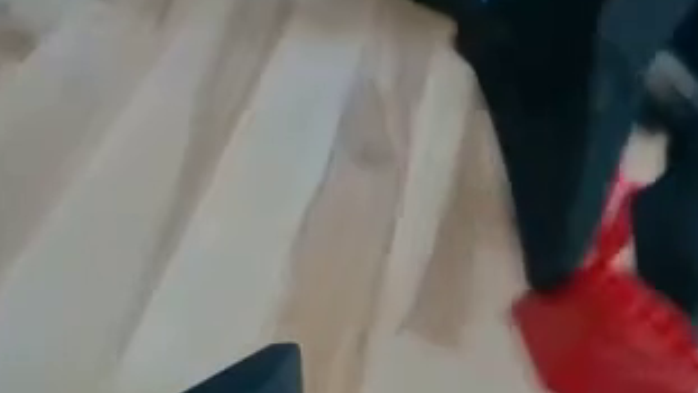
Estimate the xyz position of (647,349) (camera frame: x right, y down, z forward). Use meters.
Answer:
(0.051, 0.026, 0.117)

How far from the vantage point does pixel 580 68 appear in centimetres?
15.1

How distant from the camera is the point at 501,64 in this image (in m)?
0.175

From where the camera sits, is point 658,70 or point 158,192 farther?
point 158,192

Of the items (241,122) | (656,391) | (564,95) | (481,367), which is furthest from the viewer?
(241,122)

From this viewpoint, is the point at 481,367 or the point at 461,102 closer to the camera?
the point at 481,367

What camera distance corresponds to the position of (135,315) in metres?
0.273

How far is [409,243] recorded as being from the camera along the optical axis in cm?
34.8

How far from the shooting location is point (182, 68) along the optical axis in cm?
37.5

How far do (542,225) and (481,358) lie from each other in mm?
189

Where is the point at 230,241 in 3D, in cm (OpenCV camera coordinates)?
(-4.7, 1.9, 31.1)

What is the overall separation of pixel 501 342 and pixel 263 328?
110mm

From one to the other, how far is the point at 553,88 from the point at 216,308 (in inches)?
6.80

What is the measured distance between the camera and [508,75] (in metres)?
0.172

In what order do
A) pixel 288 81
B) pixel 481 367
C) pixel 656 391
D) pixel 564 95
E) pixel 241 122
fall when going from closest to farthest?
1. pixel 656 391
2. pixel 564 95
3. pixel 481 367
4. pixel 241 122
5. pixel 288 81

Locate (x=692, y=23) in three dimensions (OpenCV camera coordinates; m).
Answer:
(0.086, -0.044, 0.175)

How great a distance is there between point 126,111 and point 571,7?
231mm

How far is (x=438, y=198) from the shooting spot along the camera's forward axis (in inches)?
14.93

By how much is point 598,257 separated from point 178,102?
0.858 feet

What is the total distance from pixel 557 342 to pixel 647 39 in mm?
69

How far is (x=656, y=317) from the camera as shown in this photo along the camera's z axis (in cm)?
12.4

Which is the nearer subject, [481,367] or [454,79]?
[481,367]

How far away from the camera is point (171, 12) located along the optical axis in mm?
401
